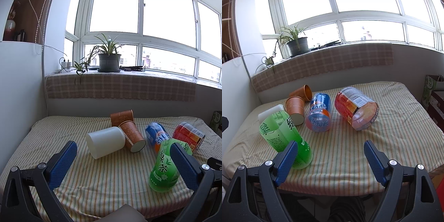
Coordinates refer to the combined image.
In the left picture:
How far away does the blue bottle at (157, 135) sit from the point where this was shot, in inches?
Depth: 12.0 inches.
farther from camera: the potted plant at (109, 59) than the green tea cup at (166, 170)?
Yep.
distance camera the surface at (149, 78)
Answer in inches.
21.9 inches.
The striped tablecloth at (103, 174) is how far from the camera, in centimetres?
The camera is 24.5 centimetres from the striped tablecloth at (103, 174).
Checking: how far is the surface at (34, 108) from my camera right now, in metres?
I'd say 0.504 metres.
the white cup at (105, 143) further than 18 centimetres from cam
Yep.
